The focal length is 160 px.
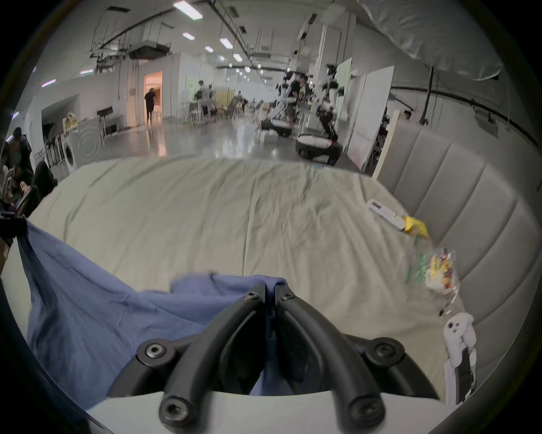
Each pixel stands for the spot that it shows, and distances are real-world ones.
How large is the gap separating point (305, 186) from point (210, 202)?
31.3 cm

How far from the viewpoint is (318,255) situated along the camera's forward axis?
30.7 centimetres

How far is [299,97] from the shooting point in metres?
2.751

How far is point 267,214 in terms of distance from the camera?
386 millimetres

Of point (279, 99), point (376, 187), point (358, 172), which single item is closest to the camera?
point (376, 187)

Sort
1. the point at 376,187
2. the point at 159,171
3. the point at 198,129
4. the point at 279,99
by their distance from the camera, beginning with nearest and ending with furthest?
the point at 159,171, the point at 376,187, the point at 279,99, the point at 198,129

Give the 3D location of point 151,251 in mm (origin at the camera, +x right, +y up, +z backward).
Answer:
(-235, -68, -253)

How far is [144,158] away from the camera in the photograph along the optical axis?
604 mm

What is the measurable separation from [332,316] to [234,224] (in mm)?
265

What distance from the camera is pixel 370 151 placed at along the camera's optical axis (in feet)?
6.305

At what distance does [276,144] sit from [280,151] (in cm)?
40.9

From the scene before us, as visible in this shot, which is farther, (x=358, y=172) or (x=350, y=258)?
(x=358, y=172)

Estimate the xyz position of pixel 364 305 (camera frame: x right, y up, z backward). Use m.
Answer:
(0.164, -0.157, -0.224)

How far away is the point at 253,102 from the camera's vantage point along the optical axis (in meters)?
5.123

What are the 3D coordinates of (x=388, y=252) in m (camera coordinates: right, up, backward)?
(0.291, -0.087, -0.324)

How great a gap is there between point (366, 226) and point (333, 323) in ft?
0.951

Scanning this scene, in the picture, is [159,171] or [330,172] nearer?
[159,171]

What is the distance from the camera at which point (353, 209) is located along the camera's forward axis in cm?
45.4

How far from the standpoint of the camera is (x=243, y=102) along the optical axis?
16.671 feet

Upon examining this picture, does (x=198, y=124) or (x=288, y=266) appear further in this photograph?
(x=198, y=124)

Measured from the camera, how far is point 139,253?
243 mm

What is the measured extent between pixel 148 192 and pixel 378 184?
0.934 m

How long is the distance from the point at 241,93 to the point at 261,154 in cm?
467.4
